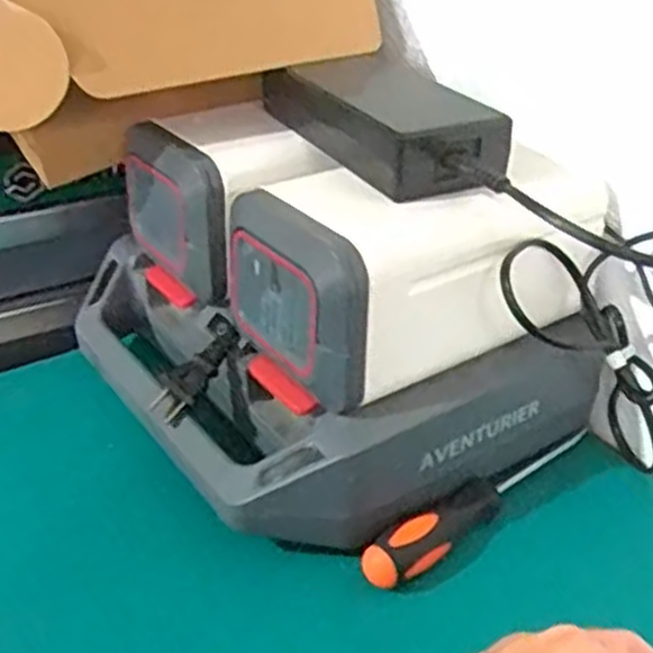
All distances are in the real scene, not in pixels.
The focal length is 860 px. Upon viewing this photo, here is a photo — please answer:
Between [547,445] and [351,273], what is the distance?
197 millimetres

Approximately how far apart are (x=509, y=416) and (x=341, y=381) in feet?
0.384

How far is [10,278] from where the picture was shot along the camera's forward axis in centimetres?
66.3

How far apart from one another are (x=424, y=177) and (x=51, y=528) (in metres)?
0.343

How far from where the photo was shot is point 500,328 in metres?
0.468

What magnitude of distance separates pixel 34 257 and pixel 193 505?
0.774 feet

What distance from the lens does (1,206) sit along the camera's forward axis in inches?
24.38

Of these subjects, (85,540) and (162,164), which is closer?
(162,164)

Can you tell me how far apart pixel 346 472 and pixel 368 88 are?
12.07 inches

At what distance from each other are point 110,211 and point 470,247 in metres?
0.344

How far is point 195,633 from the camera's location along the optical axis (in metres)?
0.608

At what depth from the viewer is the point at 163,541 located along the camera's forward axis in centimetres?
59.4

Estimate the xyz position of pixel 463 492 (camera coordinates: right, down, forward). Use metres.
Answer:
(0.076, 0.092, 0.478)

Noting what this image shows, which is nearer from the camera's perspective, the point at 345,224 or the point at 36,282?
the point at 345,224

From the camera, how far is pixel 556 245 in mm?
476

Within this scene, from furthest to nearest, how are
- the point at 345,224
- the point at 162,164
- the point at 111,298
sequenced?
the point at 111,298, the point at 162,164, the point at 345,224

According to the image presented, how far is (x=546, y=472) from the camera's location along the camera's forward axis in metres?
0.510

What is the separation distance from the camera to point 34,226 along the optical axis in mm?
644

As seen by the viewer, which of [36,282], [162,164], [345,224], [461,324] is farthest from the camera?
[36,282]

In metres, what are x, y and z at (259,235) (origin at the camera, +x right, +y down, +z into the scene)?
(-0.034, -0.046, 0.434)

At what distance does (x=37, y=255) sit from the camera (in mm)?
664

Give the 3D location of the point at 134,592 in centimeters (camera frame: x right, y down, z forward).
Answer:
(-13.4, 18.5, 59.9)

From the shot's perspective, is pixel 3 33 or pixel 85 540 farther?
pixel 85 540
